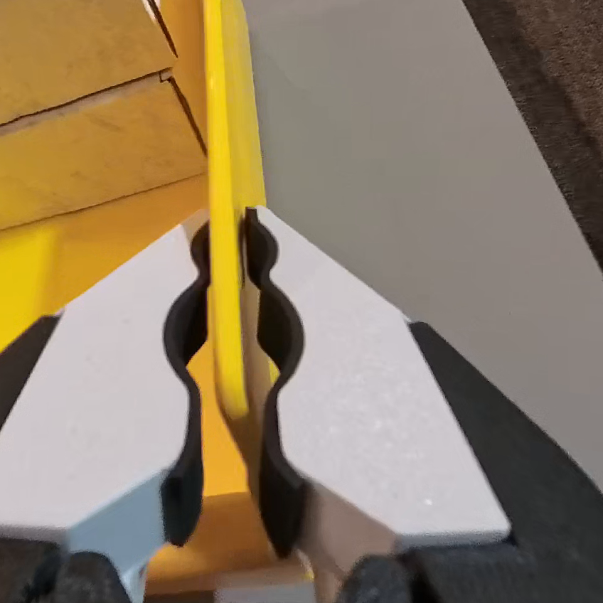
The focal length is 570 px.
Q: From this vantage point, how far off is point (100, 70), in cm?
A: 20.8 centimeters
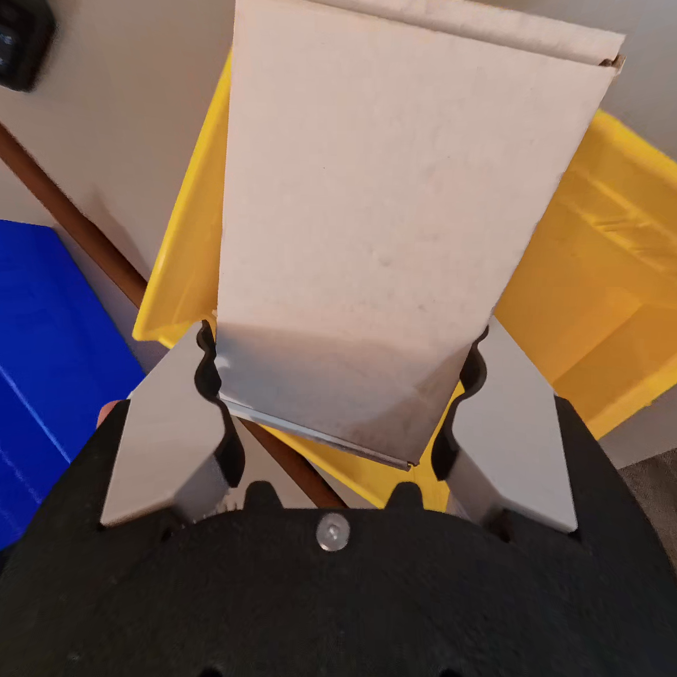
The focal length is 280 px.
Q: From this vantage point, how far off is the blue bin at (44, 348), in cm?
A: 23.3 centimeters
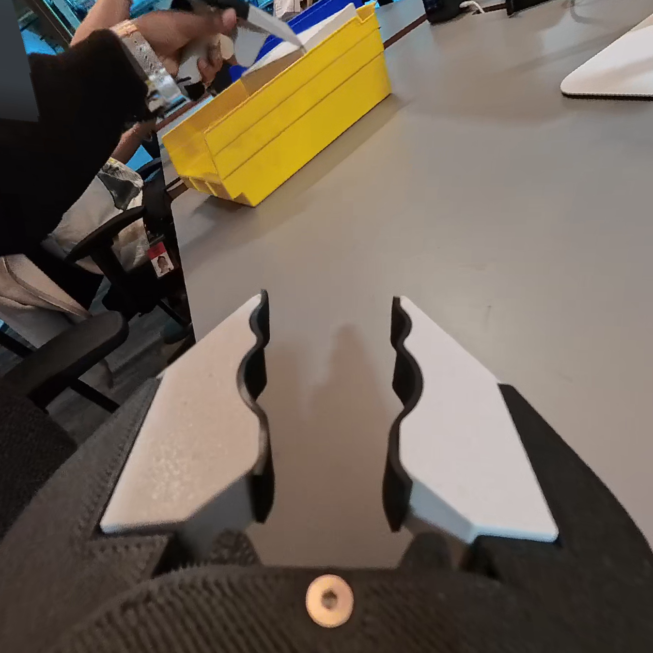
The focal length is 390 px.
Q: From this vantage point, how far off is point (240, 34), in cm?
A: 47.3 centimeters
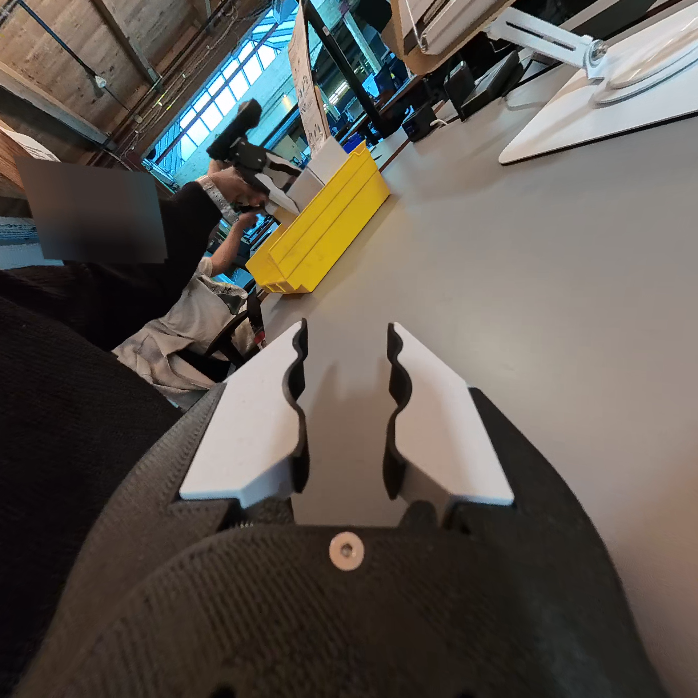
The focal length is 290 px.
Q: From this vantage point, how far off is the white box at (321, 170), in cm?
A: 53.2 centimeters
